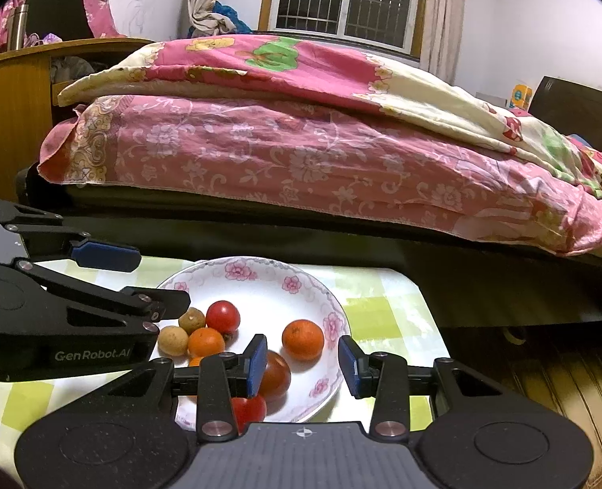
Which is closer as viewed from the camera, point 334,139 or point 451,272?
point 334,139

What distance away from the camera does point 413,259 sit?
0.339m

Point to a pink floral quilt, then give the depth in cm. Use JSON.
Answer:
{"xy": [304, 148], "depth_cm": 29.0}

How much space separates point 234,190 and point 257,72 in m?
0.139

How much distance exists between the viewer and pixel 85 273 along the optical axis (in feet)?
0.928

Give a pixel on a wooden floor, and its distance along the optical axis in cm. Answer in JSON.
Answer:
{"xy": [543, 388], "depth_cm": 48.2}

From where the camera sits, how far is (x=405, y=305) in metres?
0.300

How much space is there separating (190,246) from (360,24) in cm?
297.4

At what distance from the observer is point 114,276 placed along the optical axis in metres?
0.289

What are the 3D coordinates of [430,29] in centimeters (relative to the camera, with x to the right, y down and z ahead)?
(109.9, -192.1, 190.6)

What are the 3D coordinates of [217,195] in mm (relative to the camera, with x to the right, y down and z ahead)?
(-90, -54, 306)

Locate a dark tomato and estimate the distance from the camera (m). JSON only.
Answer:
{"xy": [278, 374], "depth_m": 0.185}

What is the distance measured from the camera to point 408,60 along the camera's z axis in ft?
7.205

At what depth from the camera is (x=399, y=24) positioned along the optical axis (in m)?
2.223

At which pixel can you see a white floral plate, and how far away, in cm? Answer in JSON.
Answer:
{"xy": [264, 278], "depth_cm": 29.2}

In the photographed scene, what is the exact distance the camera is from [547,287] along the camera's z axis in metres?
0.374

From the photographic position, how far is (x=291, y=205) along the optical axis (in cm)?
31.7

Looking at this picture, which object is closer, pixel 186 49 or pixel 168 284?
pixel 168 284

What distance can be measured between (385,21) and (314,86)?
115.45 inches

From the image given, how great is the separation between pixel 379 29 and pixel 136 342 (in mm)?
3170

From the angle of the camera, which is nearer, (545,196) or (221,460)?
(221,460)
